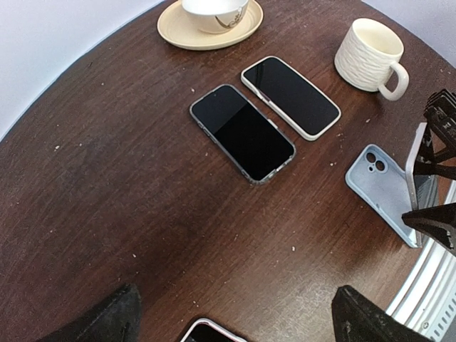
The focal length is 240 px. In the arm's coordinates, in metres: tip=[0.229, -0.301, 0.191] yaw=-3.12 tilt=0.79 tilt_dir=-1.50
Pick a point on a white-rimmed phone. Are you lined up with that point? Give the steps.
White-rimmed phone: pixel (204, 330)
Where the gripper would land if lowered vertically: (243, 280)
Offset right in the picture ≈ -0.043 m
Offset up in the picture ≈ -0.062 m
Picture right, in the arm's axes = (cos(yaw), sin(yaw)) = (cos(-3.12), sin(-3.12)) = (-1.000, -0.022)
Picture up, in the arm's axes = (-sin(yaw), cos(yaw)) = (0.022, -1.000)
Move = offset right · picture right + offset up · picture up = -0.043 · (-1.000, -0.022) + (-0.062) · (0.022, -1.000) = (0.042, 0.063) m
Target = tip + move = (0.229, -0.301) + (0.042, 0.063) = (0.271, -0.238) m
Length of the move = √(0.042² + 0.063²) = 0.076 m
Lined up (within 0.02 m)? 0.076 ≥ 0.02, so no
